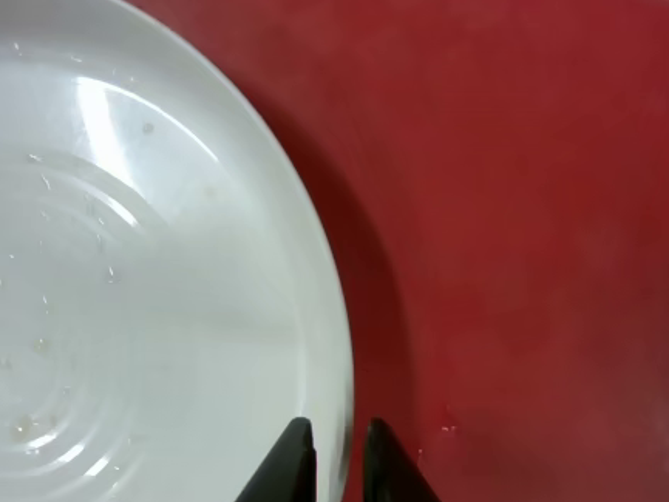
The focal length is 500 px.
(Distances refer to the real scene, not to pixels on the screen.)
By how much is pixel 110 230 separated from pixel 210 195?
27mm

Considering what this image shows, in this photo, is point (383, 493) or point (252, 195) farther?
point (252, 195)

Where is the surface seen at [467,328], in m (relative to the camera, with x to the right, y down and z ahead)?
(0.032, 0.019, 0.121)

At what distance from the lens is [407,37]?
0.122 metres

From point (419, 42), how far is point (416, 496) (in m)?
0.101

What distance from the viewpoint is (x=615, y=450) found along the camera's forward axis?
118mm

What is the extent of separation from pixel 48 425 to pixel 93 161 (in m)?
0.068

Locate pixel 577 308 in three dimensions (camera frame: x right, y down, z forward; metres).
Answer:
(0.058, 0.014, 0.118)

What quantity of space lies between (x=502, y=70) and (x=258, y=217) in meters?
0.069

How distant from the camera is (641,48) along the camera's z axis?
0.383ft

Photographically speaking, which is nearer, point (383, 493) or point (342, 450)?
point (383, 493)

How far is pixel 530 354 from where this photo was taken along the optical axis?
120mm

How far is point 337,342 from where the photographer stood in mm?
122

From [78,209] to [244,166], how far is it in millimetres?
44

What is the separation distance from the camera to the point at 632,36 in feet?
0.383

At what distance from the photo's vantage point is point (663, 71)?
11.6 centimetres

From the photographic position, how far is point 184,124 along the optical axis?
0.124 metres

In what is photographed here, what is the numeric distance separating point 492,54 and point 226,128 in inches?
2.63

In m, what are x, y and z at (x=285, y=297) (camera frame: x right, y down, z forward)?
(-0.012, 0.011, 0.123)

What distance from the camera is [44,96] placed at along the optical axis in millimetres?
128
